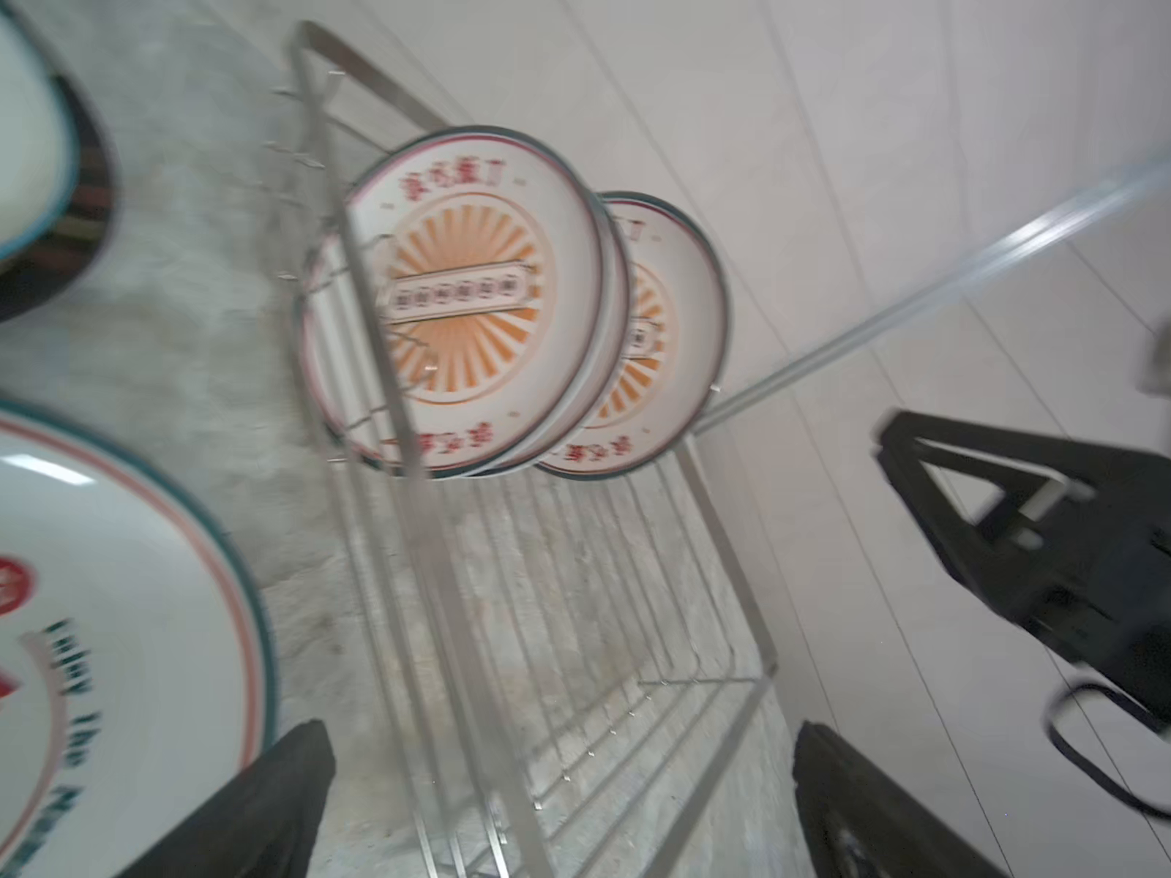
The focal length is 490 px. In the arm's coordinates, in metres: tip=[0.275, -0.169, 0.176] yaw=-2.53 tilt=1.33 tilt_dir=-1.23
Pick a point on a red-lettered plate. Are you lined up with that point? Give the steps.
Red-lettered plate: at (679, 327)
Where the gripper would land, going straight down: (202, 851)
Error right in the picture ≈ 0.127 m
Error up in the picture ≈ 0.281 m
Picture right, in the arm's axes = (cos(yaw), sin(yaw)) = (cos(-2.53), sin(-2.53)) = (-0.819, -0.574)
Picture up, in the arm's axes = (-sin(yaw), cos(yaw)) = (0.574, -0.819)
Move = error right × picture right + error up × picture up = 0.127 × (-0.819, -0.574) + 0.281 × (0.574, -0.819) = (0.057, -0.303) m
New position = tip + move = (0.275, -0.169) + (0.057, -0.303) = (0.332, -0.472) m
Length of the move = √(0.057² + (-0.303)²) = 0.308 m
Lined up (within 0.02 m)? 0.308 ≥ 0.02, so no
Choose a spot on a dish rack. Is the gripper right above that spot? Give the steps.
Dish rack: at (571, 647)
Where the gripper would land, going straight down: (202, 851)
Error right in the picture ≈ 0.204 m
Error up in the picture ≈ 0.136 m
Picture right, in the arm's axes = (cos(yaw), sin(yaw)) = (cos(-2.53), sin(-2.53)) = (-0.819, -0.574)
Picture up, in the arm's axes = (-sin(yaw), cos(yaw)) = (0.574, -0.819)
Move = error right × picture right + error up × picture up = 0.204 × (-0.819, -0.574) + 0.136 × (0.574, -0.819) = (-0.089, -0.228) m
New position = tip + move = (0.275, -0.169) + (-0.089, -0.228) = (0.186, -0.397) m
Length of the move = √((-0.089)² + (-0.228)²) = 0.245 m
Lined up (within 0.02 m)? 0.245 ≥ 0.02, so no
